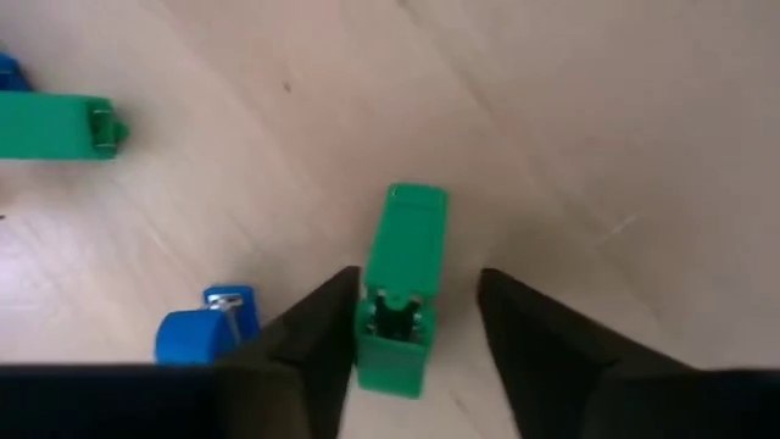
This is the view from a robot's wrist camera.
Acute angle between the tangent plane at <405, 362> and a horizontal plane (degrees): 25°
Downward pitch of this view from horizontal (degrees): 77°
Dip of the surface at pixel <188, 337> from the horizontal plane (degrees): 18°
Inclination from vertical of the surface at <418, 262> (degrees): 41°
